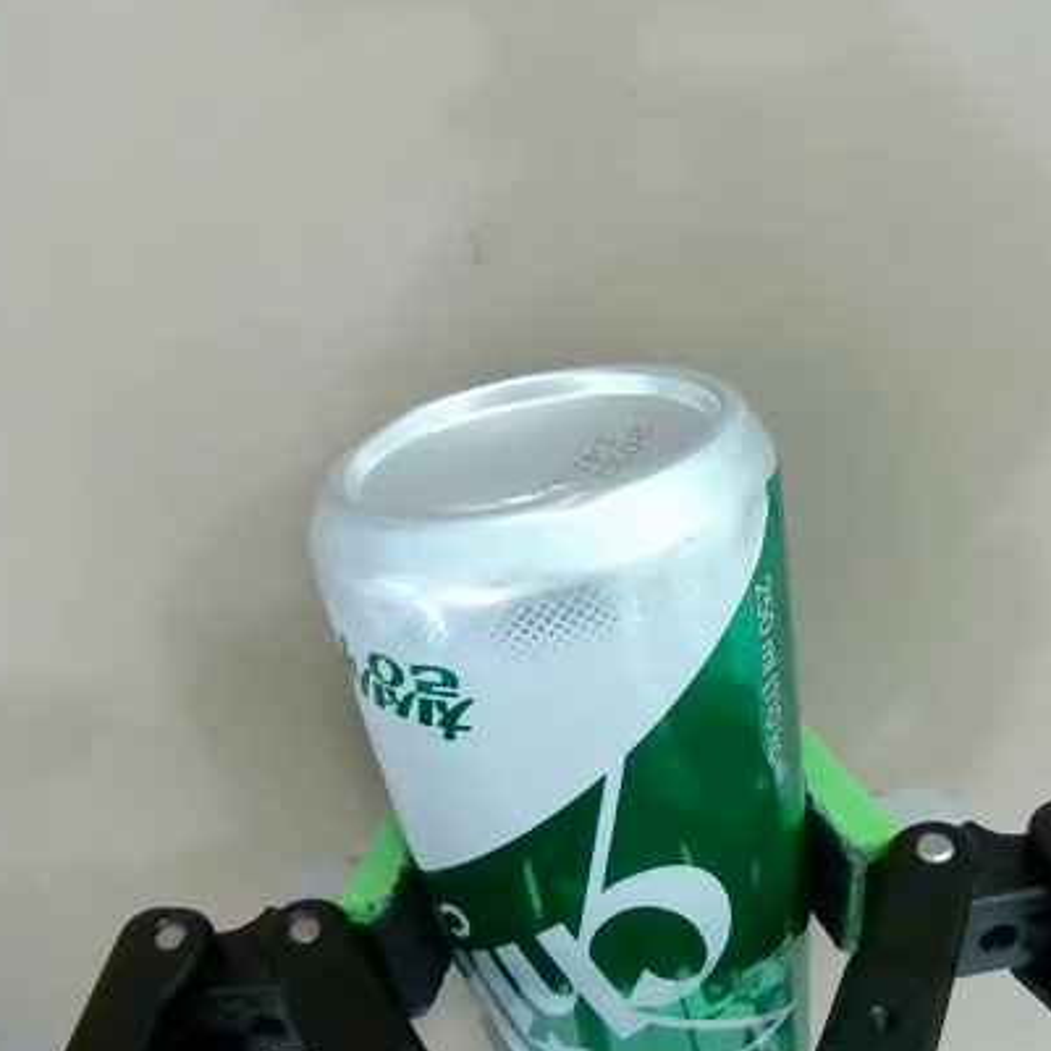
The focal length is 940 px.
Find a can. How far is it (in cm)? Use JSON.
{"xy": [549, 551], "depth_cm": 9.0}
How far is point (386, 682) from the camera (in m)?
0.101
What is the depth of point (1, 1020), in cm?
17.8
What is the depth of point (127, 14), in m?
0.111
